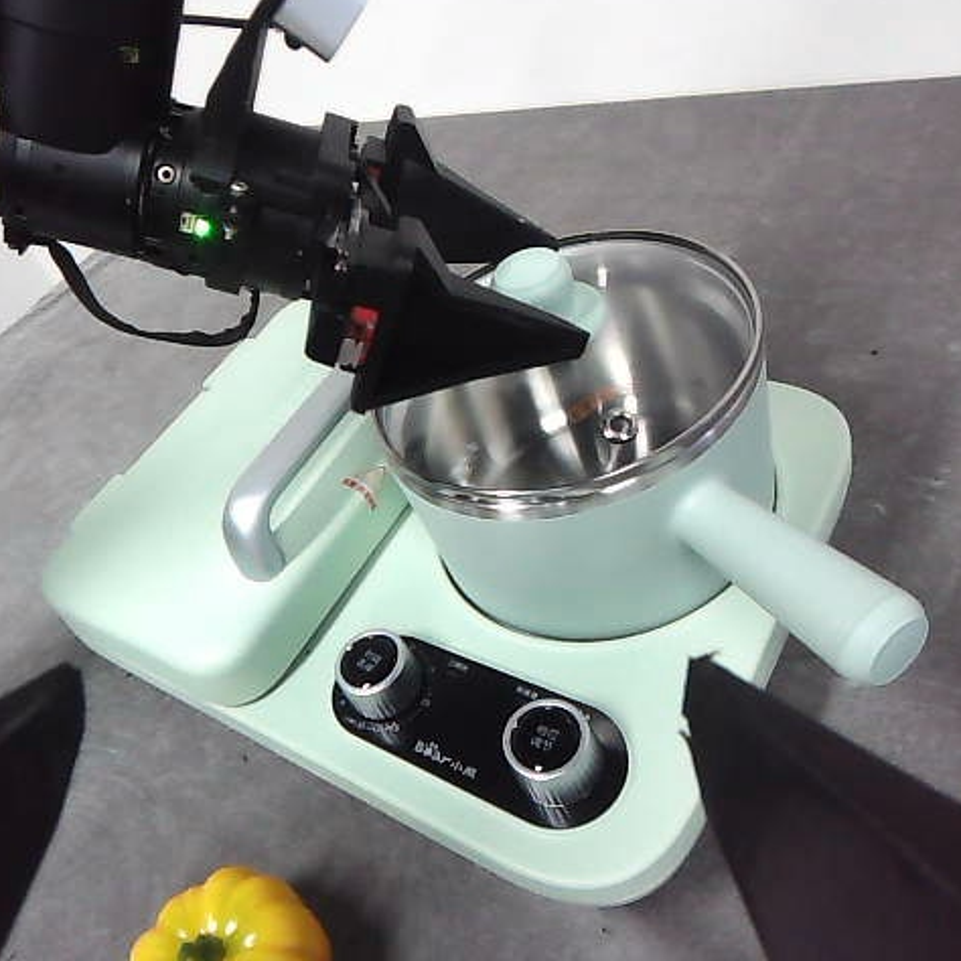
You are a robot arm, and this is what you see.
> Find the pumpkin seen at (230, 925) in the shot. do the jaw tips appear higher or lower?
higher
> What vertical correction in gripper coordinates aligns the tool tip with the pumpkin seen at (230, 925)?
21.8 centimetres down
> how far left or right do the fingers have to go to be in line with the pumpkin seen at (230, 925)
5.9 centimetres to the left
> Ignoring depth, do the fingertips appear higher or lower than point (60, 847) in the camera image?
higher
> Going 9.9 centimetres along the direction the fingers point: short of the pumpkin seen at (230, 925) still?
yes
